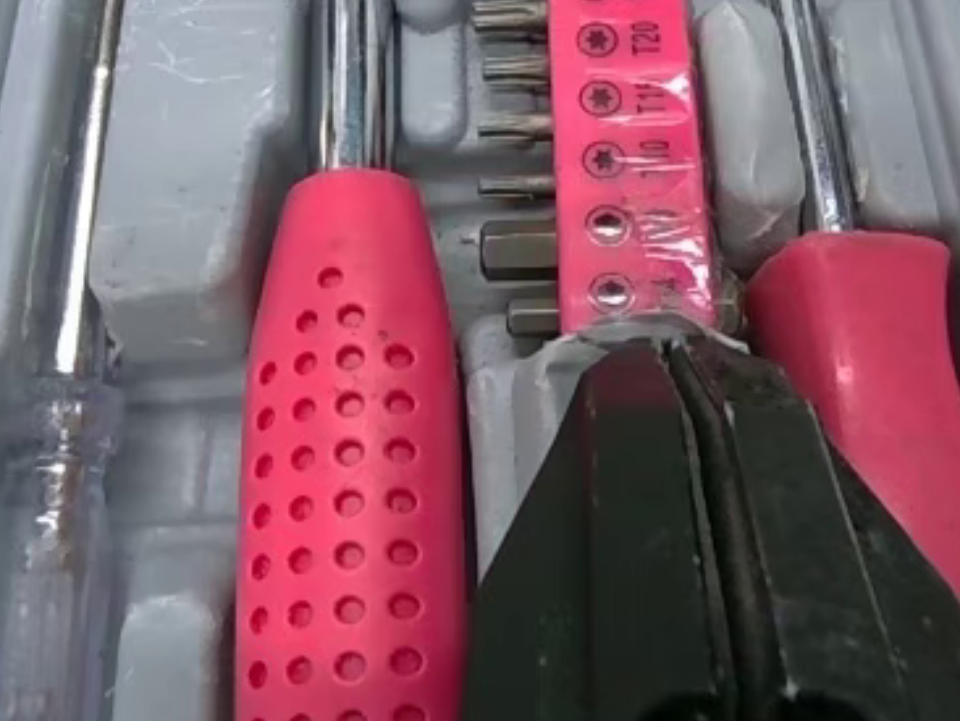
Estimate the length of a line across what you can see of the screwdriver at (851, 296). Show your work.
Actual size ≈ 2.1 cm
Edge pixels: (753, 322), (949, 271)
Size in pixels = √((949 − 753)² + (322 − 271)²) = 203 px
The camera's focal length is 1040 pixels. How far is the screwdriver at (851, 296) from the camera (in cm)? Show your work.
Distance from the camera = focal length × actual size / size in pixels = 1040 × 2.1 / 203 = 10.8 cm
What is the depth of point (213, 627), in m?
0.099
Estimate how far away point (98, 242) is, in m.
0.108
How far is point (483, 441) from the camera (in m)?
0.104
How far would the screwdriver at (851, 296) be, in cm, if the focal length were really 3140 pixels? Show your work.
Distance from the camera = focal length × actual size / size in pixels = 3140 × 2.1 / 203 = 32.5 cm
